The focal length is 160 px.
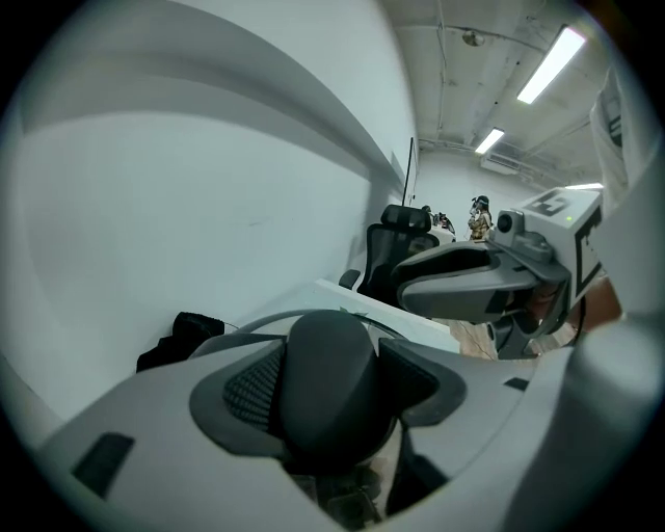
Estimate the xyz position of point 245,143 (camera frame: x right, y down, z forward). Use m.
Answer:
(-0.237, -0.335, 0.340)

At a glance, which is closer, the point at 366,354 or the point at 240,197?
the point at 366,354

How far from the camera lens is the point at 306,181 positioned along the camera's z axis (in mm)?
599

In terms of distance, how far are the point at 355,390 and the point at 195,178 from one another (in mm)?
466

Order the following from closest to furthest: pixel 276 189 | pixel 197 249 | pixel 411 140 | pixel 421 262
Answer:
1. pixel 421 262
2. pixel 197 249
3. pixel 276 189
4. pixel 411 140

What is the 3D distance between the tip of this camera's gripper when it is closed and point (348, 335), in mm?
22

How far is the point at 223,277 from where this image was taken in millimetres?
407

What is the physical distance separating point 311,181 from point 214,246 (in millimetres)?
465

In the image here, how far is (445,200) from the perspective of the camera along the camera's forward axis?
3639 millimetres

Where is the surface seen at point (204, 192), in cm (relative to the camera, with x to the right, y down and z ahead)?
(-30.7, -17.3, 29.8)

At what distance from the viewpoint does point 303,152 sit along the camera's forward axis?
534 mm

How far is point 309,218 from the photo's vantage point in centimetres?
68.5

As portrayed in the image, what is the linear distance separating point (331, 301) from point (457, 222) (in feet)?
15.625

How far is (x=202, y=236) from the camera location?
1.065 feet

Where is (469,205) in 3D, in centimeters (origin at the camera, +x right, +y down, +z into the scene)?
(380.3, -163.3, 335.0)

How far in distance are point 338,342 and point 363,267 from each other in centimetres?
161.5

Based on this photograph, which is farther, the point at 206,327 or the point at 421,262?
the point at 206,327

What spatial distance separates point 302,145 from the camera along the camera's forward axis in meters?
0.518

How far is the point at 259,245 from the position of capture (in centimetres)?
49.3

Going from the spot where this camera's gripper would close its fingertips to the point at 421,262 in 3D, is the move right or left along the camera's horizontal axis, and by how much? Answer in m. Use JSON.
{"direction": "right", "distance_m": 0.078}

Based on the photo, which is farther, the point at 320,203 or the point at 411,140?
the point at 411,140

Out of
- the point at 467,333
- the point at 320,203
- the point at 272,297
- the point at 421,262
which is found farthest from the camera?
the point at 467,333

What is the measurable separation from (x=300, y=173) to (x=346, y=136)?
388 millimetres

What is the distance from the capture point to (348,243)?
3.809 feet

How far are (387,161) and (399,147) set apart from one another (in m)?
0.518

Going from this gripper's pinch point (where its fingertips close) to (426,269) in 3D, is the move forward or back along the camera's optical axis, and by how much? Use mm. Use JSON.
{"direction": "forward", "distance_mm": 31}

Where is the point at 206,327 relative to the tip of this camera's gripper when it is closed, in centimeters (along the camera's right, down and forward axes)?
(-32.9, 11.0, 21.3)
